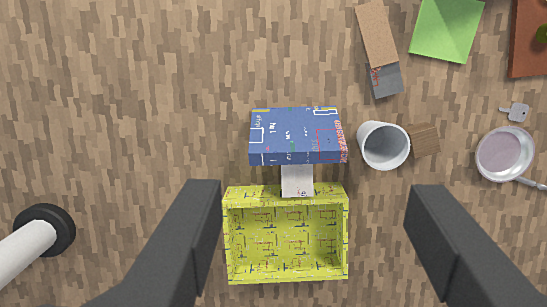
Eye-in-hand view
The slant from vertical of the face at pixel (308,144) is 24 degrees.
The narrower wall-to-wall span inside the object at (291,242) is 11.9cm.
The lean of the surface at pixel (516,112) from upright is 89 degrees.
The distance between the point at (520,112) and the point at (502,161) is 8.0cm.
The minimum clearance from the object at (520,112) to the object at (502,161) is 1.2cm.
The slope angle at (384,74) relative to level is 0 degrees.
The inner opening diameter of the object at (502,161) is 8.5cm.
